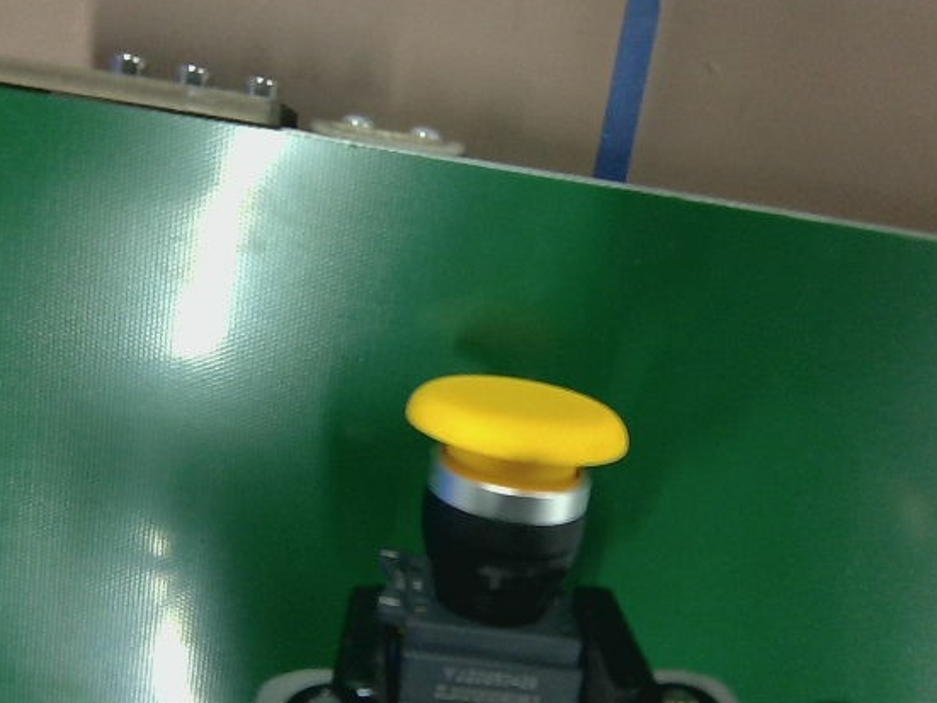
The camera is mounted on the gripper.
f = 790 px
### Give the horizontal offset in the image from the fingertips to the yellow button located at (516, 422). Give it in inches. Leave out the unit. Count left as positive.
-0.1

